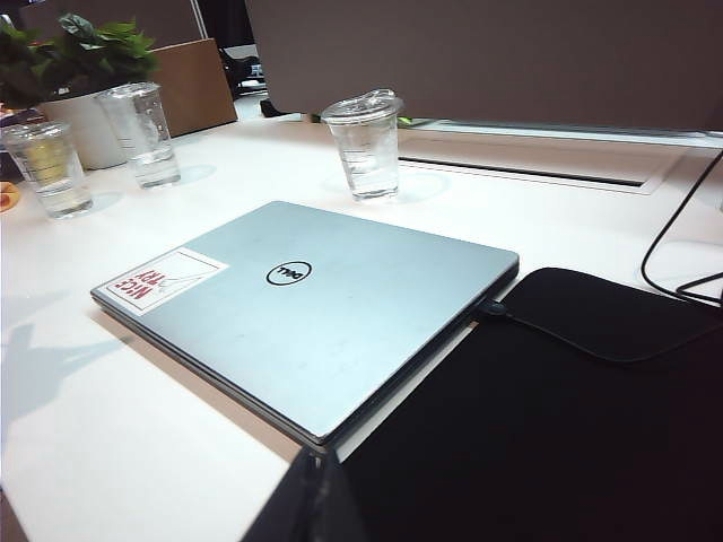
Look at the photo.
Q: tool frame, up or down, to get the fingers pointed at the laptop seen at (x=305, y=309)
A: down
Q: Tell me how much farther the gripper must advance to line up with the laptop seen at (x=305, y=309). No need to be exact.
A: 25 centimetres
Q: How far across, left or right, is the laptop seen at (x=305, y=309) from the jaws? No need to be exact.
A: left 4 centimetres
